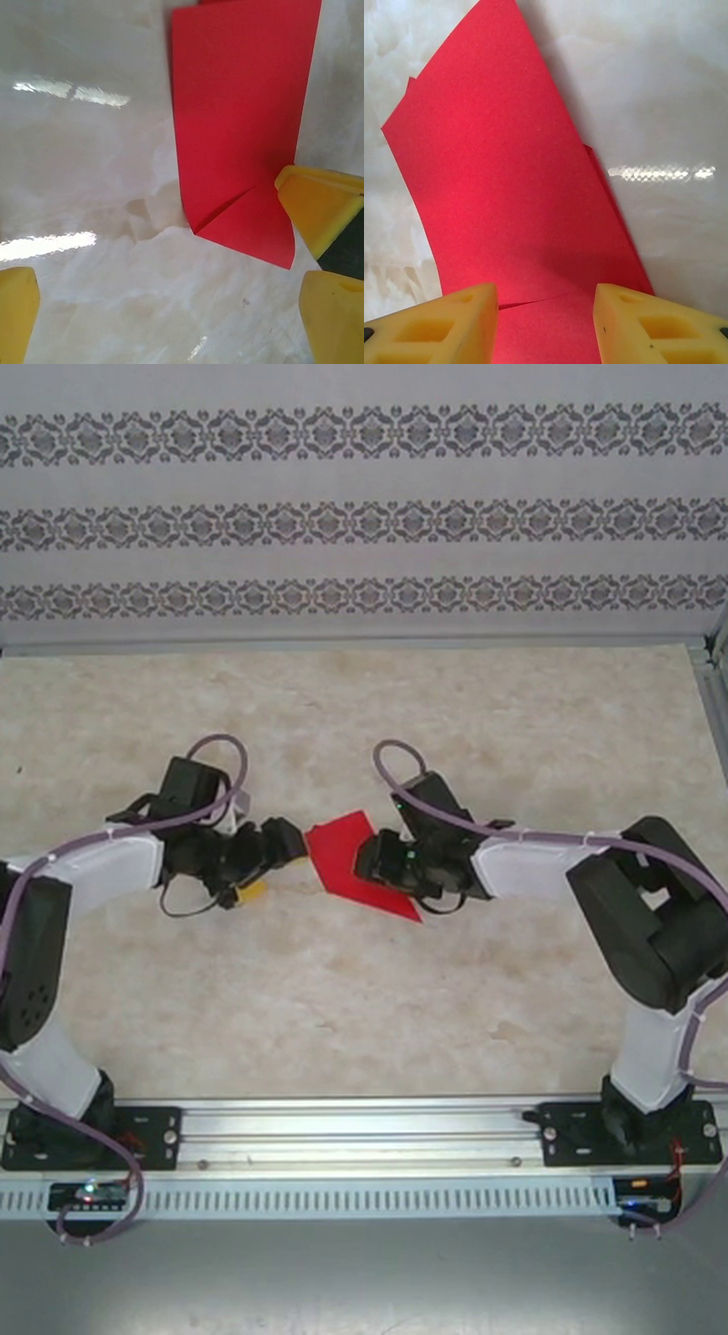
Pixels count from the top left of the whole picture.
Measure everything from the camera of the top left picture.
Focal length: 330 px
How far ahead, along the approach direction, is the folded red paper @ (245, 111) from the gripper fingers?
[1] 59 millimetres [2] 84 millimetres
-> [2] 84 millimetres
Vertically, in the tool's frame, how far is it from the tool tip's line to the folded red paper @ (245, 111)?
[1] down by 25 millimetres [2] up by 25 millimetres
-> [2] up by 25 millimetres
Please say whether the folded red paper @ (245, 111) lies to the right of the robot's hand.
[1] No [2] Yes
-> [2] Yes
